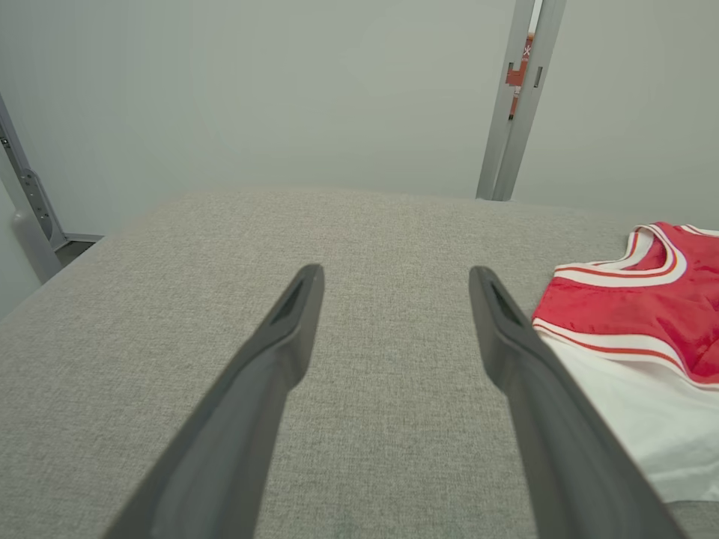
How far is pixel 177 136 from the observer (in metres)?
0.74

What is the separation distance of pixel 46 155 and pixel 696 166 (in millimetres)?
1350

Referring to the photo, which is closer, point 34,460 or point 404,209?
point 34,460

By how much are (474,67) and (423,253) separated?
1.556ft

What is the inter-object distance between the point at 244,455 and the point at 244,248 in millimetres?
287

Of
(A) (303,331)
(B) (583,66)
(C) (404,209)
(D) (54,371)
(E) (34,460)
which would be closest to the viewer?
(A) (303,331)

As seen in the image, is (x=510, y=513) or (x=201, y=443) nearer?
(x=201, y=443)

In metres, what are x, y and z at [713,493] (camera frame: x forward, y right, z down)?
(0.167, 0.179, 0.115)

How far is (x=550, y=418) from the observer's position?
0.199 ft

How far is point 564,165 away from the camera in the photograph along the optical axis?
2.296ft

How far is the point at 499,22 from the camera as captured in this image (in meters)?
0.58

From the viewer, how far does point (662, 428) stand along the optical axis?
15.8 cm

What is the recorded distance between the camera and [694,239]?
0.32m

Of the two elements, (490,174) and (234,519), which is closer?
(234,519)

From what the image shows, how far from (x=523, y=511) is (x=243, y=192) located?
413mm

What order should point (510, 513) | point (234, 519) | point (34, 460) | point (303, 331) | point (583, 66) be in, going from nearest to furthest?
point (234, 519) < point (303, 331) < point (510, 513) < point (34, 460) < point (583, 66)

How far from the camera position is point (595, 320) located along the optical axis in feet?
0.78

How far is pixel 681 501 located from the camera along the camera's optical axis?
0.547 feet

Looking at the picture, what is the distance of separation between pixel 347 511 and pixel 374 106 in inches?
25.77

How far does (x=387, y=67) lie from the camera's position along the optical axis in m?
0.63

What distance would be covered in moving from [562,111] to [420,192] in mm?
306

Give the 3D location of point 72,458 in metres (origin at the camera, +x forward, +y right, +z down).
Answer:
(0.190, -0.144, 0.095)

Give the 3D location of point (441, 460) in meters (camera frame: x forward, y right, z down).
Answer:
(0.186, 0.042, 0.098)
